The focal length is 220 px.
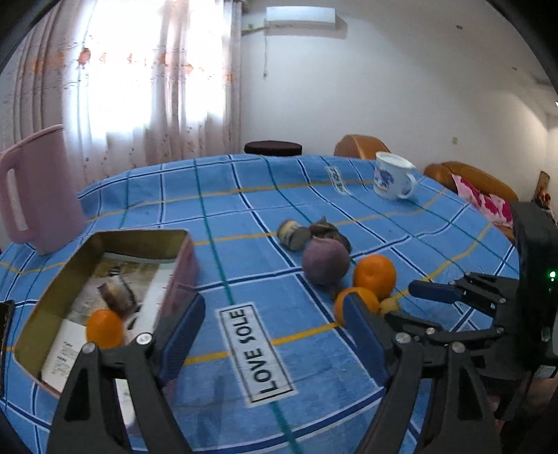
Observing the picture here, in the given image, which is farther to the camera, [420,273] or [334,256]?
[420,273]

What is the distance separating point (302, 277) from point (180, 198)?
29.0 cm

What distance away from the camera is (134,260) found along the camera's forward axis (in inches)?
9.03

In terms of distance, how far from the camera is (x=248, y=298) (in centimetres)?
20.1

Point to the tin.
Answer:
(52, 307)

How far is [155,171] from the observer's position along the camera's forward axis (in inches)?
15.27

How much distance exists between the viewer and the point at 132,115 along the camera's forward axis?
0.90 metres

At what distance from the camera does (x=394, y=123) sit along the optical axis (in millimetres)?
1977

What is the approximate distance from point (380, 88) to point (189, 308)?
279.6 cm

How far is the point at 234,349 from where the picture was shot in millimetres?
152

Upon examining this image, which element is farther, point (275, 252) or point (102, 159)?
point (102, 159)

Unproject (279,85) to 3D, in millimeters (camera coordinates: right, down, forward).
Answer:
(77, -1823, 2053)

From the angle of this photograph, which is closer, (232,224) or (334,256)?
(334,256)

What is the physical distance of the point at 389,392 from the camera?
0.148ft

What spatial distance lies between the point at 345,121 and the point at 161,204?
8.024 ft

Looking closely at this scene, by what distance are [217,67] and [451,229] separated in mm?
2260

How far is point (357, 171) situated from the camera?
508mm

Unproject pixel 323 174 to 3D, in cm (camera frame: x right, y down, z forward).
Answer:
(11.8, -14.9, 47.2)
